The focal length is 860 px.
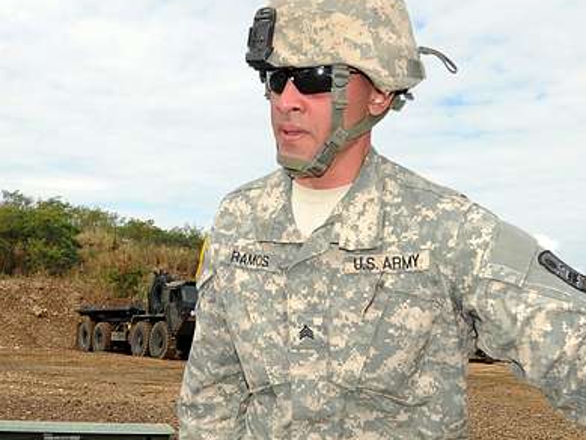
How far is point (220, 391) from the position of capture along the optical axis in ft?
6.25

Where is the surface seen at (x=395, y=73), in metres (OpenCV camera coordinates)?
(0.21, -0.30, 1.79)

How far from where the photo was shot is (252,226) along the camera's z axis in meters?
1.84

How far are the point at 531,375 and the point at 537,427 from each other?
9145 millimetres

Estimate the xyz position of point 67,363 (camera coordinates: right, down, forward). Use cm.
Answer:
(-477, 304, 1799)

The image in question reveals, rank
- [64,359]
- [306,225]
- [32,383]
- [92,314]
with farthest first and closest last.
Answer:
[92,314], [64,359], [32,383], [306,225]

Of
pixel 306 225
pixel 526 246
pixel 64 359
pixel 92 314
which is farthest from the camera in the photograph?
pixel 92 314

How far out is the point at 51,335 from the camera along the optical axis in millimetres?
27242

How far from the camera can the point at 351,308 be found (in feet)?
5.42

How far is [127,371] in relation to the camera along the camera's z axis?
16198 mm

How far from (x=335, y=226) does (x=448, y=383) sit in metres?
0.36

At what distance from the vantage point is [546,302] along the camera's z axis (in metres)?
1.43

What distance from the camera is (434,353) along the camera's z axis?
1.64 meters

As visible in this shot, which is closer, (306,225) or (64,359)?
(306,225)

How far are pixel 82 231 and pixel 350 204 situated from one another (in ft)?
129

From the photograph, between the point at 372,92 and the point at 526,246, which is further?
the point at 372,92

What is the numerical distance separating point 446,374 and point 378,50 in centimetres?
66

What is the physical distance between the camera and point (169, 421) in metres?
9.49

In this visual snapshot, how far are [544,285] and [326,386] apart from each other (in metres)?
0.44

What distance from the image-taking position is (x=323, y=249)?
1.69 m

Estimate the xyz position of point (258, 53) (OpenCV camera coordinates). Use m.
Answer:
(-0.07, -0.35, 1.81)

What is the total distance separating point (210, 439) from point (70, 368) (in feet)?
50.3

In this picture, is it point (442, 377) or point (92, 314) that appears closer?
point (442, 377)
